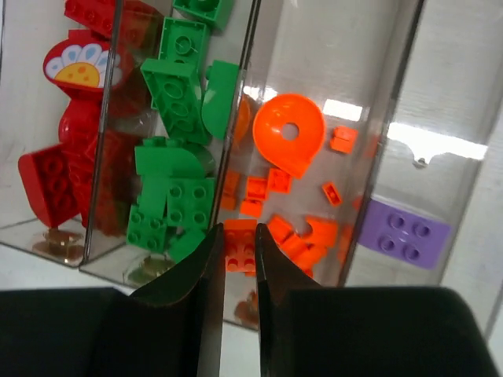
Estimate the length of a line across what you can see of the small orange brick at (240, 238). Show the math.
Actual size ≈ 2.4 cm
Edge pixels: (240, 219), (240, 272)
Size in the image = 272 − 219 = 53 px
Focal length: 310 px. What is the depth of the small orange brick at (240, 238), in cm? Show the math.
Distance from the camera = focal length × actual size ÷ size in the image = 310 × 2.4 ÷ 53 = 14.0 cm
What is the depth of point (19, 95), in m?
0.263
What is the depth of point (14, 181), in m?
0.277
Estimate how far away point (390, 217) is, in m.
0.198
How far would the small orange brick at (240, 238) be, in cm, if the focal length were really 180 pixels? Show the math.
Distance from the camera = focal length × actual size ÷ size in the image = 180 × 2.4 ÷ 53 = 8.2 cm
